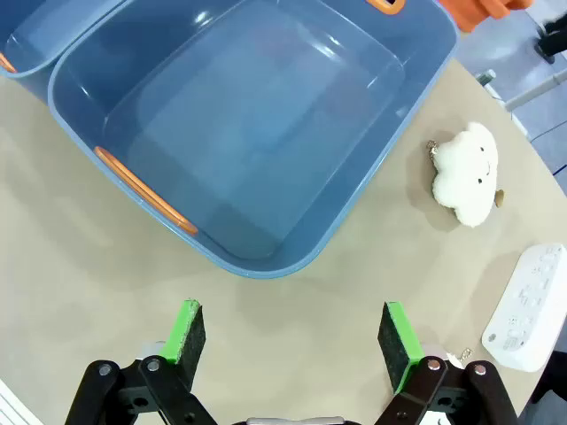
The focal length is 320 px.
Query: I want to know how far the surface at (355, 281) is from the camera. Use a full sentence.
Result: Measured from the camera, the surface at (355, 281) is 10.3 inches away.
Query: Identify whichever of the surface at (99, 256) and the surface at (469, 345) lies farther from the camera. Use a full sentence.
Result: As for the surface at (99, 256) and the surface at (469, 345), the farther away is the surface at (469, 345).
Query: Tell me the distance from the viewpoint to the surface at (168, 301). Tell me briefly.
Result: The depth of the surface at (168, 301) is 9.1 inches.
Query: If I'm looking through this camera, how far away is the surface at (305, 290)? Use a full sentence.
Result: In camera coordinates, the surface at (305, 290) has a depth of 9.9 inches.
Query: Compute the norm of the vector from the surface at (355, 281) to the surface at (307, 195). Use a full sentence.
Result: distance from the surface at (355, 281) to the surface at (307, 195) is roughly 3.2 inches
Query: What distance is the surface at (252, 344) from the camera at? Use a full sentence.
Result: Seen from the camera, the surface at (252, 344) lies at a depth of 9.4 inches.
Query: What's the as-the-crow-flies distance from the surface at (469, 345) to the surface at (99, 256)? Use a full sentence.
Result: Measured in 3D, the distance from the surface at (469, 345) to the surface at (99, 256) is 14.0 inches.
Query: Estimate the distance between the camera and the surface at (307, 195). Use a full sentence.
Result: Relative to the camera, the surface at (307, 195) sits at a depth of 10.0 inches.
